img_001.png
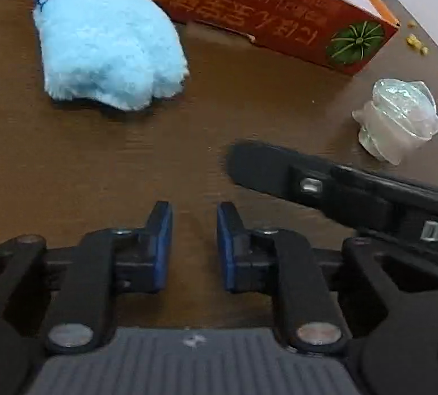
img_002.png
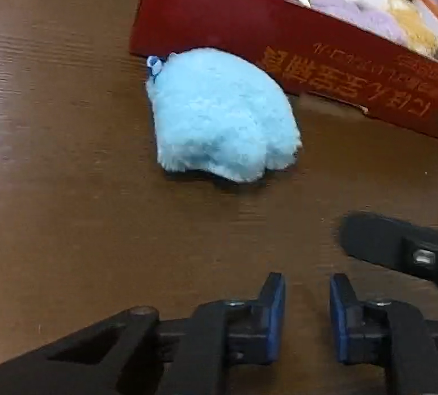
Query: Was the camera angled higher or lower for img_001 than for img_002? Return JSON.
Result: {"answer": "lower"}
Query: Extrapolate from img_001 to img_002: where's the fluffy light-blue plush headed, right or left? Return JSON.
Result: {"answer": "right"}
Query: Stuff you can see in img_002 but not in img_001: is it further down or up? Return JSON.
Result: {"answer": "up"}
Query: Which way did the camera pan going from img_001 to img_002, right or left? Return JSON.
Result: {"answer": "left"}
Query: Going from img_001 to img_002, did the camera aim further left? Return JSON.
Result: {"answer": "yes"}
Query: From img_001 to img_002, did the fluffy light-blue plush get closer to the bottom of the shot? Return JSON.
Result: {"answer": "yes"}
